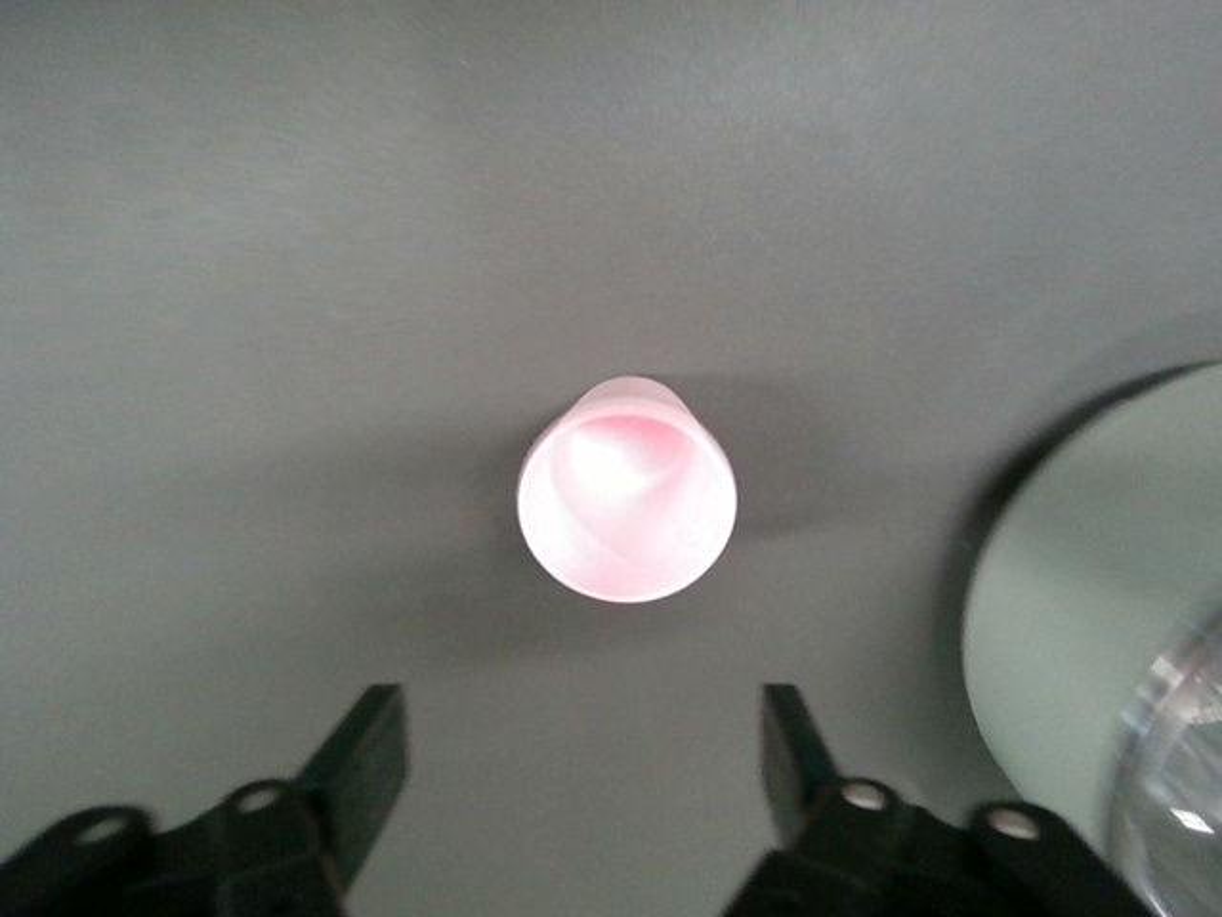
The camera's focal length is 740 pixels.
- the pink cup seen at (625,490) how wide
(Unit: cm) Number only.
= 7.2
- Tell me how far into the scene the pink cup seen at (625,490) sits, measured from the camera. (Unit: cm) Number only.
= 32.0
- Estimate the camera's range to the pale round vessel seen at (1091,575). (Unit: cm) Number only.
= 26.8
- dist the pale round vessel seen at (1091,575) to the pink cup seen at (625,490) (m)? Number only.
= 0.180
